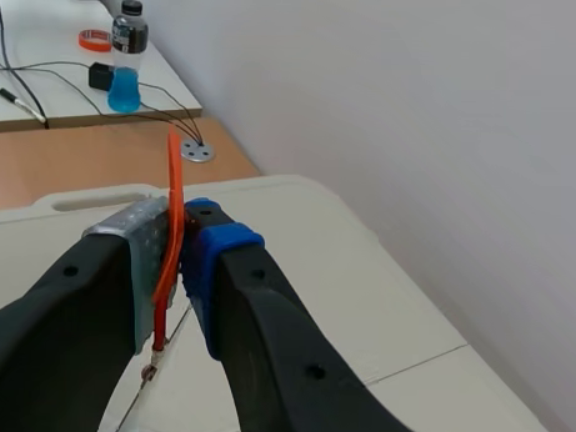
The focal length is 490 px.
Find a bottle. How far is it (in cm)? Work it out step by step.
Position in the image: (131, 29)
Edges: (125, 113), (132, 0)
Span in pixels = √((132 − 125)² + (113 − 0)²) = 113 px
True span ≈ 22.3 cm
Depth = focal length × true span / span in pixels = 490 × 22.3 / 113 = 96.7 cm
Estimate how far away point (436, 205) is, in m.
0.630
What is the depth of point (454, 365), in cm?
42.8
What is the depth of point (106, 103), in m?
1.026
